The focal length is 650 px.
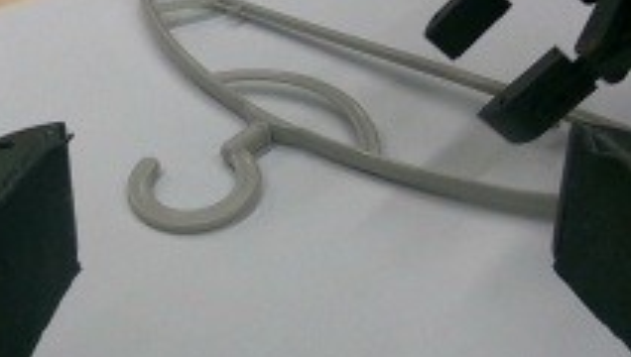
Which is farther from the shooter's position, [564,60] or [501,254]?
[501,254]

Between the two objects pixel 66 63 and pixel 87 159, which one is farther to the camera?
pixel 66 63

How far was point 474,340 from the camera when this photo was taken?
251 millimetres

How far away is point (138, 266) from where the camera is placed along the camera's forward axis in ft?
0.890

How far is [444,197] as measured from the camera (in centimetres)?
31.1

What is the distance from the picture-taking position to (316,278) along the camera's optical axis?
10.67 inches

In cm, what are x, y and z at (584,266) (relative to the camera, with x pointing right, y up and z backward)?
(3.8, -1.2, -9.8)

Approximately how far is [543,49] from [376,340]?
0.262m

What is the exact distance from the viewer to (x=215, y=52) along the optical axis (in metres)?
0.416

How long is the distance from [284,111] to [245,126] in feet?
0.081

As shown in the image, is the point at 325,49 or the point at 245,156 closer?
the point at 245,156

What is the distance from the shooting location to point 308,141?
0.332 m

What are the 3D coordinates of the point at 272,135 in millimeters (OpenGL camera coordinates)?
(-23, 23, -337)

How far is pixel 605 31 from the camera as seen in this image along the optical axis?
9.20 inches

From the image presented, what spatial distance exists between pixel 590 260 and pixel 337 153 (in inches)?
9.15

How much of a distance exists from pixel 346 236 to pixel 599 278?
198mm

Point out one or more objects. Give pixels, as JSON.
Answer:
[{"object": "hanger", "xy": [260, 120]}]

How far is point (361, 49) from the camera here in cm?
40.3
